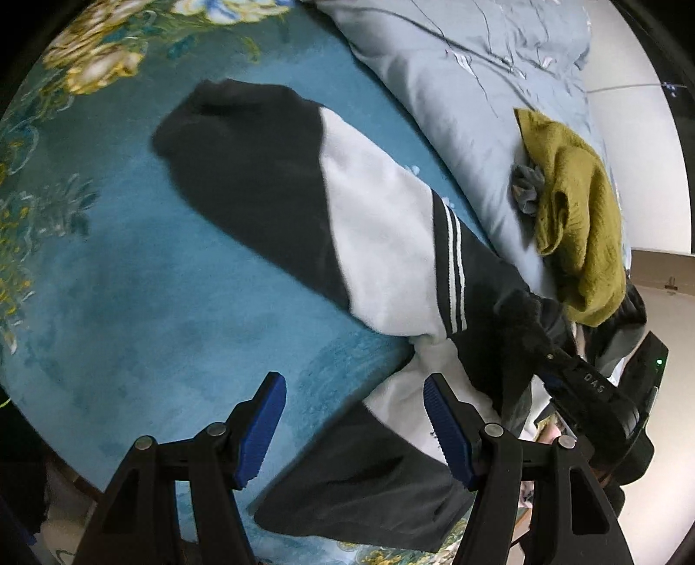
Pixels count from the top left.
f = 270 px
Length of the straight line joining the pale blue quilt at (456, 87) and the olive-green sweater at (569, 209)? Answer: I'd say 20.6 cm.
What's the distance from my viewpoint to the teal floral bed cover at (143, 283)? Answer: About 16.9 cm.
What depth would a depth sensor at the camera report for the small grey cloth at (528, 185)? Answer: About 26.3 cm from the camera.
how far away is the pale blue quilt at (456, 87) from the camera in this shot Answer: About 23.6 cm.
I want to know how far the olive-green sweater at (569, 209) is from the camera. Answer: I'd estimate 23.0 cm.
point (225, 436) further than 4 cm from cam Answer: yes
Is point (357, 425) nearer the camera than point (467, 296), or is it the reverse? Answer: Should be point (357, 425).
